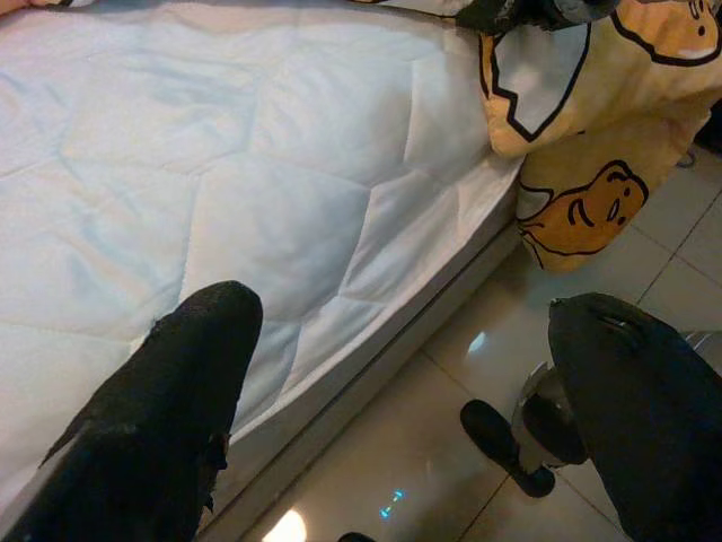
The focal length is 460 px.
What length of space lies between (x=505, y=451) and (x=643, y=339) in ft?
2.609

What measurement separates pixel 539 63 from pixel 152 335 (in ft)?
1.186

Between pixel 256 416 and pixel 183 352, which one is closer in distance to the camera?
pixel 183 352

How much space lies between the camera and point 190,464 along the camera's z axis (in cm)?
6.9

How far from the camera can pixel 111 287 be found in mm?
275

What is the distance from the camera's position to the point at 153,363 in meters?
0.068

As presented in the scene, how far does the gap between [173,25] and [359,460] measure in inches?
27.66

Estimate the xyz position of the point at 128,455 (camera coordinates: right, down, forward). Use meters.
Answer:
(-0.029, 0.023, 0.057)

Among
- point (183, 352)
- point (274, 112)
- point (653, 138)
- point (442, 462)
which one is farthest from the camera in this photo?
point (442, 462)

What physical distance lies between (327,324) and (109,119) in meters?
0.210

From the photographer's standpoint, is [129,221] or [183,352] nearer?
[183,352]

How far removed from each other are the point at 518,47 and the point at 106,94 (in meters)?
0.301

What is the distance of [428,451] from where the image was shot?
2.672 feet

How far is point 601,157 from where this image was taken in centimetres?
45.9

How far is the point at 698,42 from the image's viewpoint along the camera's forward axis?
1.255 feet

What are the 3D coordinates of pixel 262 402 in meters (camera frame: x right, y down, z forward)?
(-0.075, 0.095, 0.338)

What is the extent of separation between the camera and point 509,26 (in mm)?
323

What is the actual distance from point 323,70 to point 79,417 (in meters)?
0.326

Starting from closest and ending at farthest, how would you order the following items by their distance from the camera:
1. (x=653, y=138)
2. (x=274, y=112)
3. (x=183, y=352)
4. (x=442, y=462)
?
(x=183, y=352) < (x=274, y=112) < (x=653, y=138) < (x=442, y=462)

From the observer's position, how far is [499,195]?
406 millimetres

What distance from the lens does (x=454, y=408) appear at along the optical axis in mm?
841

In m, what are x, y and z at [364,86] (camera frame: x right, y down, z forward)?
(0.000, -0.138, 0.340)

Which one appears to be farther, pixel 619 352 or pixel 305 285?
pixel 305 285
